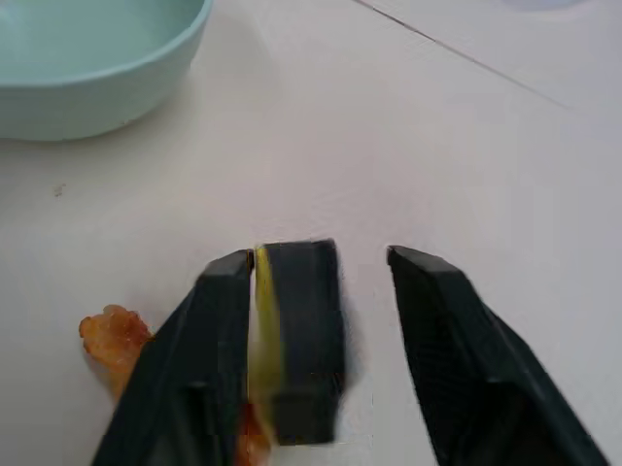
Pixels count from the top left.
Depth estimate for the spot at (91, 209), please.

0.156 m

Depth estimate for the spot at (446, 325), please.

0.067 m

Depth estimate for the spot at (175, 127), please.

0.182 m

